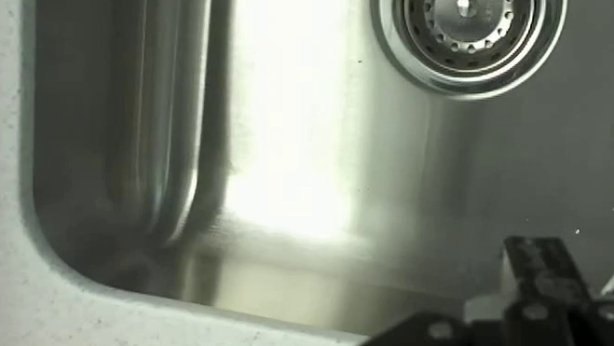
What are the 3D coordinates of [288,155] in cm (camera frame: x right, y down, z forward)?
(-1.1, -1.2, 46.5)

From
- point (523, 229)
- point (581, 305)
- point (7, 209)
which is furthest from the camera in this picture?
point (523, 229)

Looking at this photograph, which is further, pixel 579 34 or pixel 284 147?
pixel 284 147

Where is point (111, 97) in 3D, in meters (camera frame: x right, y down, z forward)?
(-0.112, -0.044, 0.421)

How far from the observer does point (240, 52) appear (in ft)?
1.49

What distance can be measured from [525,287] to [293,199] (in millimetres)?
339

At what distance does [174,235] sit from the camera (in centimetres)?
47.1

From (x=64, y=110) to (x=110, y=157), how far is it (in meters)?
0.07

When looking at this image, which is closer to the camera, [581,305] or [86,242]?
[581,305]

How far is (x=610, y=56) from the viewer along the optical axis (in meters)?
0.41

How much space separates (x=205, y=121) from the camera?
18.34 inches

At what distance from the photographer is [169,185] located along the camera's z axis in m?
0.47

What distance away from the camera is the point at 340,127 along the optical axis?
45.5cm

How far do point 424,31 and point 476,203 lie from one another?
0.12 metres

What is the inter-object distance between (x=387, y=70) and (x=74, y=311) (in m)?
0.23

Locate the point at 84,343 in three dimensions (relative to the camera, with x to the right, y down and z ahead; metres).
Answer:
(-0.108, 0.084, 0.352)

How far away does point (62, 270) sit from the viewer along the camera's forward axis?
0.35 meters

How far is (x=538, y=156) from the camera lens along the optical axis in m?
0.43

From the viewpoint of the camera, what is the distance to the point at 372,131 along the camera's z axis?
451 millimetres

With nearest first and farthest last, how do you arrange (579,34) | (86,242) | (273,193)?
(86,242)
(579,34)
(273,193)

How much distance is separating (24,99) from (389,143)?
0.712 ft

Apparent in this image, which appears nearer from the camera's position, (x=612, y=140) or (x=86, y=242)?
(x=86, y=242)

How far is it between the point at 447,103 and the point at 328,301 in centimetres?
15.5
